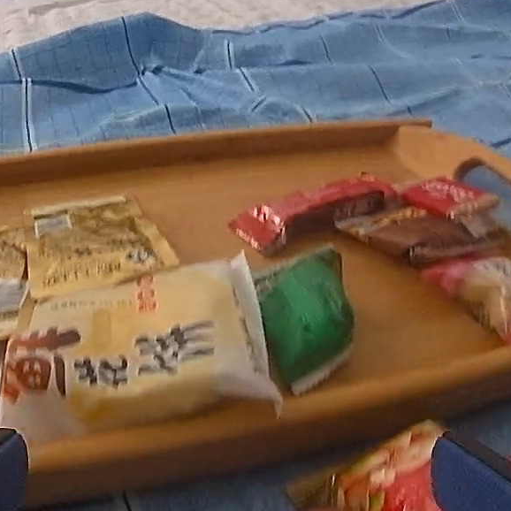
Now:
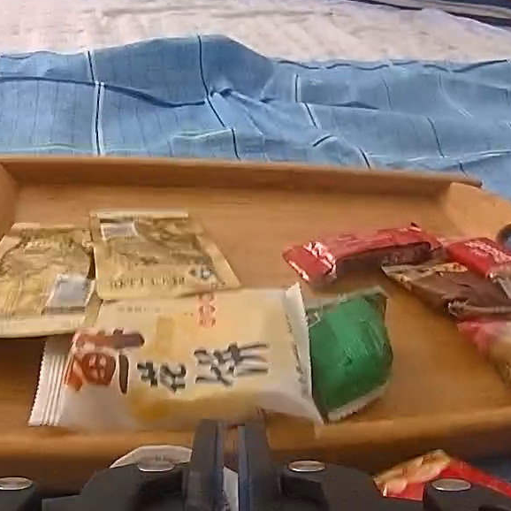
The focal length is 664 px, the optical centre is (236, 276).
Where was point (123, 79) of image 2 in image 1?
[50, 72]
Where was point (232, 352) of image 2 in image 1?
[175, 336]
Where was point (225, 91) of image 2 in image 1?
[157, 68]
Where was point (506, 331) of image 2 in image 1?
[474, 271]
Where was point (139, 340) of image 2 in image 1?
[74, 338]
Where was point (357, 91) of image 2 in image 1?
[293, 50]
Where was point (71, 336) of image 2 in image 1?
[4, 343]
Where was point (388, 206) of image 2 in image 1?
[336, 160]
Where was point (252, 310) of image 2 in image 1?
[195, 288]
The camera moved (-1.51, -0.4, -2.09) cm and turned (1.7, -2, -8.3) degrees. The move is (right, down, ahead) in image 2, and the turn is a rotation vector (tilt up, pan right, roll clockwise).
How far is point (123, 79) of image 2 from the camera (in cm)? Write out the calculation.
Same point in image 1: (50, 72)
Lens distortion: too large to triangulate
Estimated depth ≈ 60.0 cm
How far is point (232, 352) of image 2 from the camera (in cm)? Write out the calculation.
Same point in image 1: (175, 336)
Lens distortion: small
Without the rotation = (175, 336) rotated by (-1.7, 2, 8.3) degrees = (189, 348)
Parallax in x = 189 − 232 = -43 px
Pixels from centre = 189 − 236 = -47 px
Depth = (focal length × move right − pixels from centre × move ahead) ÷ parallax = (664 × (-1.51) − (-47) × (-2.09)) ÷ (-43) = (-1002.64 − 98.23) ÷ (-43) = -1100.87 ÷ (-43) = 25.6 cm
